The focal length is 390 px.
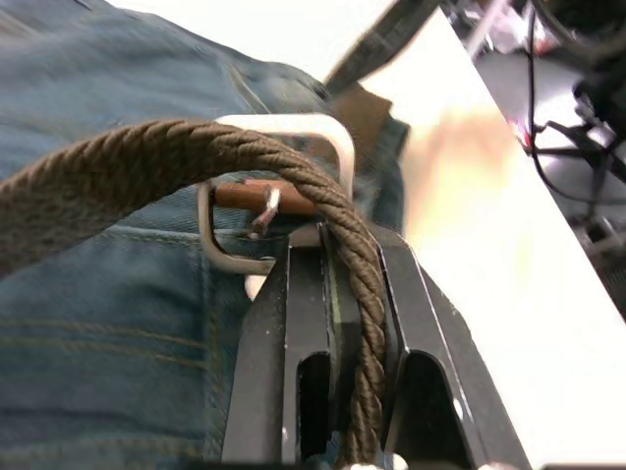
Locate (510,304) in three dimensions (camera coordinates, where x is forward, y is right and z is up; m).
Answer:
(0.227, 0.117, -0.041)

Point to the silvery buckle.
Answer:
(280, 191)

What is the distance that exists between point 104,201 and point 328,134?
5.2cm

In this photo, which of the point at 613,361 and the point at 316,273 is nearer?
the point at 316,273

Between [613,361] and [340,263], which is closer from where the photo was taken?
[340,263]

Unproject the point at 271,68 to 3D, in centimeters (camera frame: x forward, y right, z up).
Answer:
(30.2, -3.2, 13.1)

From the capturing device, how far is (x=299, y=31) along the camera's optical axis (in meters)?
0.401

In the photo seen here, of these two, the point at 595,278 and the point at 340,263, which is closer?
the point at 340,263

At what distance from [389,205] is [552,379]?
0.127 m

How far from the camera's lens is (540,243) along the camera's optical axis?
26.5 centimetres

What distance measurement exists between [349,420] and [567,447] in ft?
0.602

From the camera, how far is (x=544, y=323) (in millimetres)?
223

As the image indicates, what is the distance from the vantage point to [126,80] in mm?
230

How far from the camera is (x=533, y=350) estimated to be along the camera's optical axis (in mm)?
211

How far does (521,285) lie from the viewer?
0.238 metres

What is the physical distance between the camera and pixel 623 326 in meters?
0.233

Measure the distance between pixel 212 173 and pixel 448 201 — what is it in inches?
9.09

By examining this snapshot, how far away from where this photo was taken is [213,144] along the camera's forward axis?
2.82 inches
